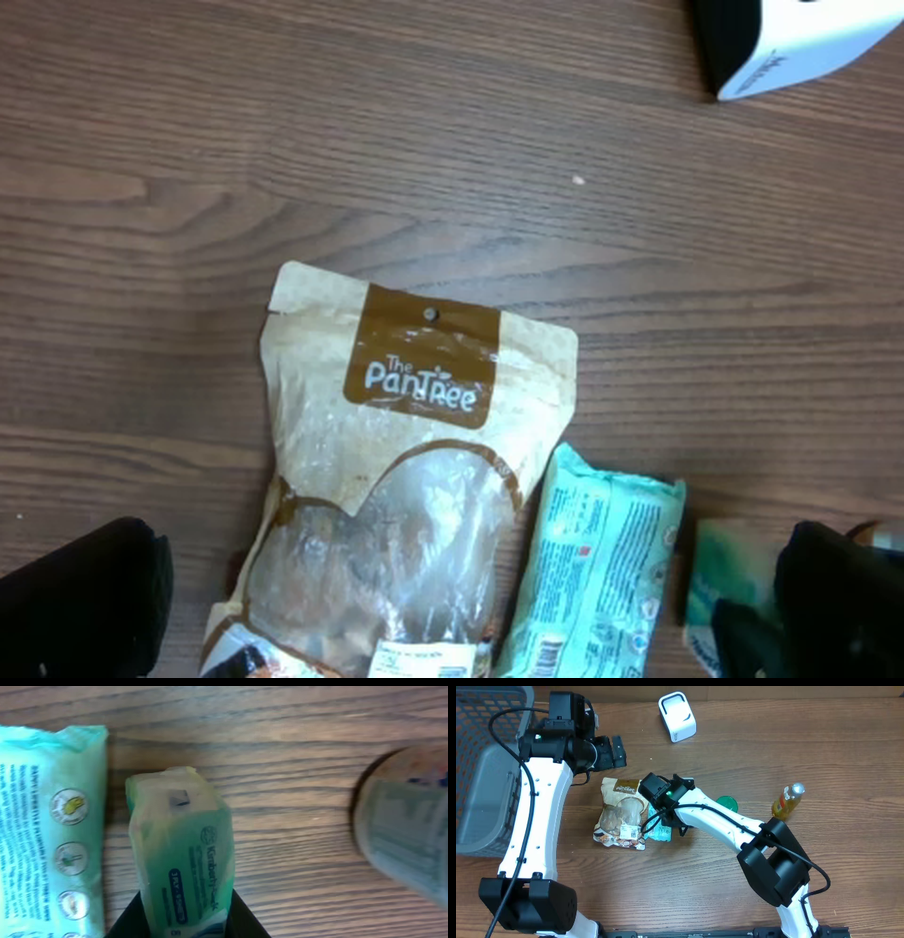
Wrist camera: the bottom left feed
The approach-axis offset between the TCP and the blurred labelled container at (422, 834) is 0.011 m.
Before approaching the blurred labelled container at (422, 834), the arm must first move 0.079 m to the right and 0.020 m up.
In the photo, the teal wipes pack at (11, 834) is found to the left of the gripper.
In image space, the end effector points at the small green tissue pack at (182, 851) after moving up.
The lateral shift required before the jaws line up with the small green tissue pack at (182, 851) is 0.003 m to the left.
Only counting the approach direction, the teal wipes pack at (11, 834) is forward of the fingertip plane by 0.010 m.
